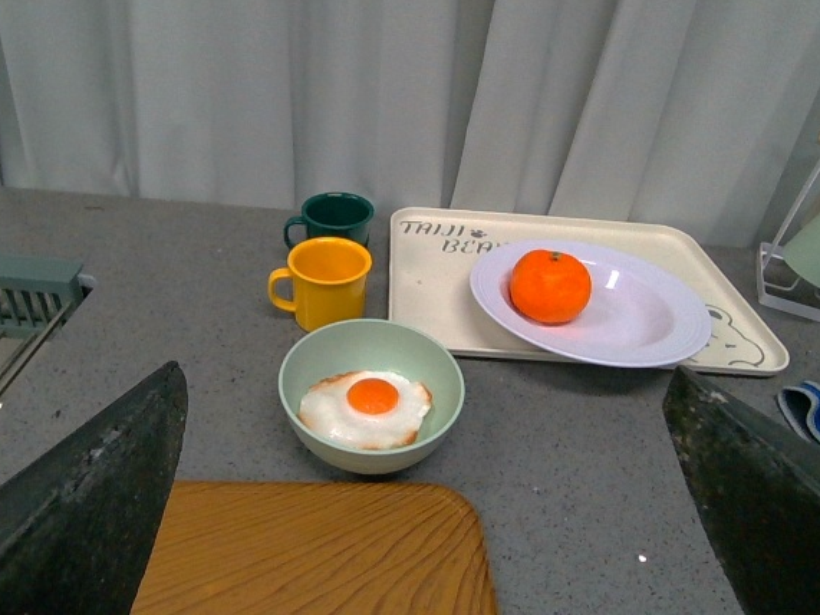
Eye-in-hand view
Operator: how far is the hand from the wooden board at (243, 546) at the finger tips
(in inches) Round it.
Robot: 12 in.
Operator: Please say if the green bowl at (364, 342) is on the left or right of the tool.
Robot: It's left for the green bowl at (364, 342).
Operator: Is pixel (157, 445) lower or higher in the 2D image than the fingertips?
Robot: Pixel (157, 445) is lower in the 2D image.
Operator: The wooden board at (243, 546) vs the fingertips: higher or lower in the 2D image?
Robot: In the 2D image, the wooden board at (243, 546) appears lower than the fingertips.
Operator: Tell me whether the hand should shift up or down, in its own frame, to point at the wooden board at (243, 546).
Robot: Shift down.
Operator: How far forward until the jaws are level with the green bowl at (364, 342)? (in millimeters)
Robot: It's 301 mm.
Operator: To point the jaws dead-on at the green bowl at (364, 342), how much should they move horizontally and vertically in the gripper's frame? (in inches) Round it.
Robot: The gripper should go 1 in left and 8 in down.
